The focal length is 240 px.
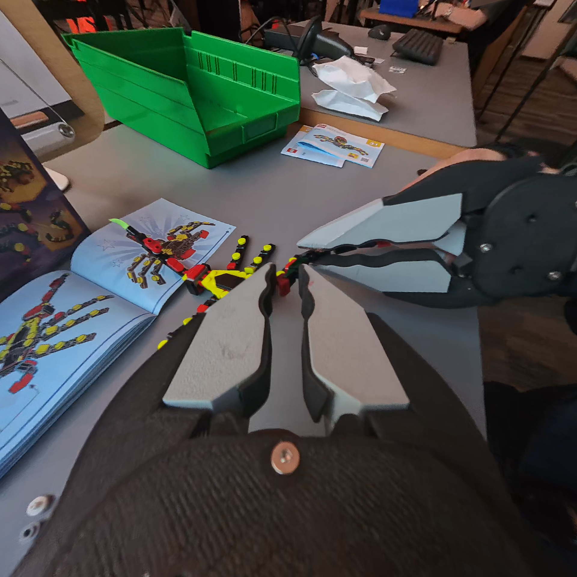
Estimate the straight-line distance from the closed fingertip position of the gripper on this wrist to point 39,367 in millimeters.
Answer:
181

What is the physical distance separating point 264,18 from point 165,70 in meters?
3.652

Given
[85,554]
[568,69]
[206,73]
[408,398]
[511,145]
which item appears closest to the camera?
[85,554]

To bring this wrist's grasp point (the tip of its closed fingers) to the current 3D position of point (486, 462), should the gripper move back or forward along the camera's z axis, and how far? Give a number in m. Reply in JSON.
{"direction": "back", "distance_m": 0.100}

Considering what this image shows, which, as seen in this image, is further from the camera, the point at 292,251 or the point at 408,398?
the point at 292,251

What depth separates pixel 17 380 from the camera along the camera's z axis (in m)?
0.160

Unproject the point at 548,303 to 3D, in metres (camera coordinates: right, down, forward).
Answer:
(1.277, 0.072, 1.190)

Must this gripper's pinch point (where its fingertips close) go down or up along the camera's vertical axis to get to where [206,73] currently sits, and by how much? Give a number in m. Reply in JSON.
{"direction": "up", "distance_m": 0.406}

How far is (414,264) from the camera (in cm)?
15.7

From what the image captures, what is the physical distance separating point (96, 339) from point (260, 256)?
14.8cm

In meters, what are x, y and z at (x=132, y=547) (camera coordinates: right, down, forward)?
(-0.025, 0.042, 0.039)

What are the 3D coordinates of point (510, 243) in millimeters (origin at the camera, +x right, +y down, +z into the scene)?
(125, -25, 137)

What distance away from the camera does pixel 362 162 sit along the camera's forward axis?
39.8cm

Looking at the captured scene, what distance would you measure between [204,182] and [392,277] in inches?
11.28

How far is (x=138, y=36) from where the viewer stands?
415 mm

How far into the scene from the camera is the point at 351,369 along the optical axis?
0.239 ft

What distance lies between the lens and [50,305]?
0.189m

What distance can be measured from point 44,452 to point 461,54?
150.7 centimetres

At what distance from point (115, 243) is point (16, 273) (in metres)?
0.074

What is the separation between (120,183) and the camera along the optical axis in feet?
1.044

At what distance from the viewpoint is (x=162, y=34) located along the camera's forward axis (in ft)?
1.443

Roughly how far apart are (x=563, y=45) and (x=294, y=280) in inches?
116.45

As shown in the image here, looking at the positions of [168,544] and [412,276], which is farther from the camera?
[412,276]

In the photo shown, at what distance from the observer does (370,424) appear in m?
0.061

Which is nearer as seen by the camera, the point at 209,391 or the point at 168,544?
the point at 168,544

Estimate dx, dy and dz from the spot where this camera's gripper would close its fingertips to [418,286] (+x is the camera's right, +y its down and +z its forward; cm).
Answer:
(8.9, 1.3, 1.2)

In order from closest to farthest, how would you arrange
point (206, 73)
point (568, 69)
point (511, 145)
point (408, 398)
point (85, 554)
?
point (85, 554)
point (408, 398)
point (511, 145)
point (206, 73)
point (568, 69)
